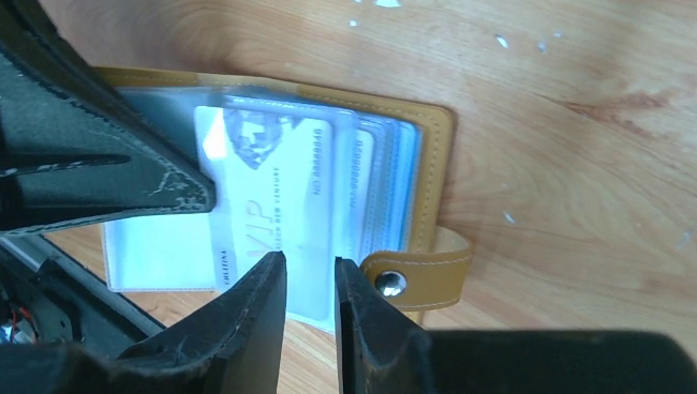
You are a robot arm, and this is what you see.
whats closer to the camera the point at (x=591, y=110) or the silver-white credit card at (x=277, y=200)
The point at (x=591, y=110) is nearer the lens.

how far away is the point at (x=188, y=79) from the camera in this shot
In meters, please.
Around 0.181m.

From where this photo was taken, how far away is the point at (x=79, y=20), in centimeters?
Looks like 22.2cm.

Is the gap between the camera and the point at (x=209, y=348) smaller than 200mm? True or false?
True

